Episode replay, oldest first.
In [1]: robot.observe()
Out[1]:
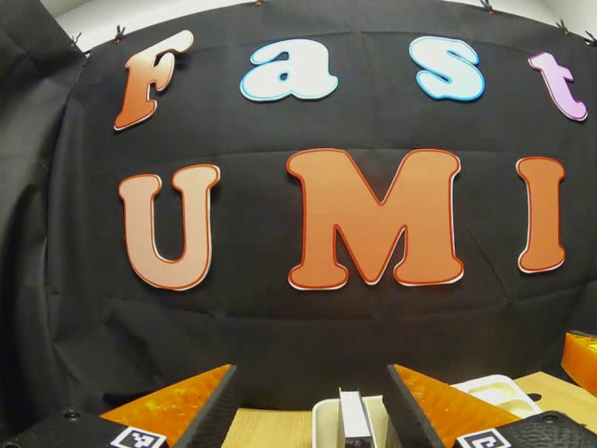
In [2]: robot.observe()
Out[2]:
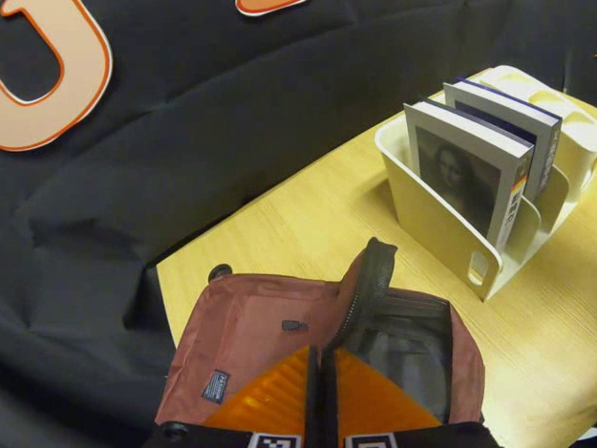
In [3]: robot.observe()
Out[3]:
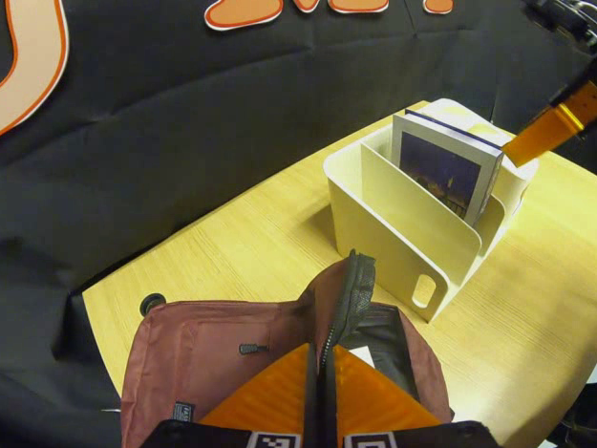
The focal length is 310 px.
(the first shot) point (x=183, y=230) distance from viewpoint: 686 millimetres
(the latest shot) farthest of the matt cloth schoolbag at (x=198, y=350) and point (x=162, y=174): point (x=162, y=174)
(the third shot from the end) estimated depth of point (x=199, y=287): 670 millimetres
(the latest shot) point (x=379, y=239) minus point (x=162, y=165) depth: -63 millimetres
